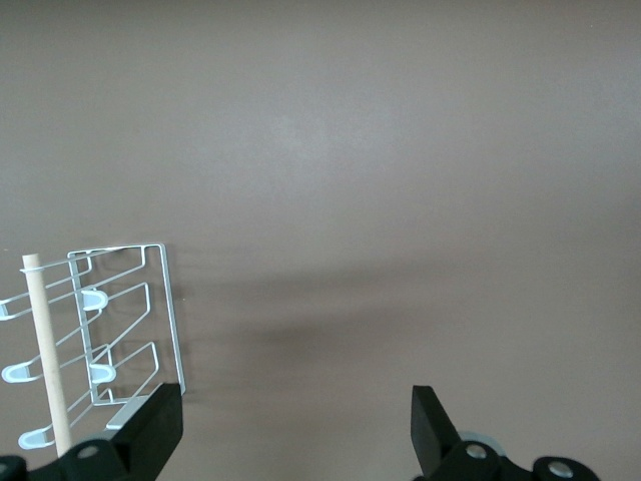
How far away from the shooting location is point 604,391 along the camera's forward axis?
22.83 inches

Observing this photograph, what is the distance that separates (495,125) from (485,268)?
196 mm

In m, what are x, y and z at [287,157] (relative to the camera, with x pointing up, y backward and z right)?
(0.117, -0.522, -0.048)

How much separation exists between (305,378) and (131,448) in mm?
476

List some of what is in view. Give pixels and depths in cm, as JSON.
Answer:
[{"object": "rack", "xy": [125, 312], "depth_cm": 55.1}]

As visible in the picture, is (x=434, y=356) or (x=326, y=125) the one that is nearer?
(x=326, y=125)

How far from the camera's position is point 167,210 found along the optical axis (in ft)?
1.740

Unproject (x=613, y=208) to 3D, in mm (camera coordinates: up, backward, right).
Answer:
(50, -540, 407)

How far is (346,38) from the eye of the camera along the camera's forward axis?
1.645 ft

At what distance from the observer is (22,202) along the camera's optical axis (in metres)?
0.526

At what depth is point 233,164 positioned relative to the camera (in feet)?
1.714

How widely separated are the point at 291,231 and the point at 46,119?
358 mm

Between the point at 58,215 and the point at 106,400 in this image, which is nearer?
the point at 58,215

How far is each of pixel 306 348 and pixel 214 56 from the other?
416mm

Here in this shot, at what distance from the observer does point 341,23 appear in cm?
49.9

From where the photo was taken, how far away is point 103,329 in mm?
555

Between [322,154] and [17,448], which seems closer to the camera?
[322,154]

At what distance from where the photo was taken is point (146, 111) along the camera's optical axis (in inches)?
20.11
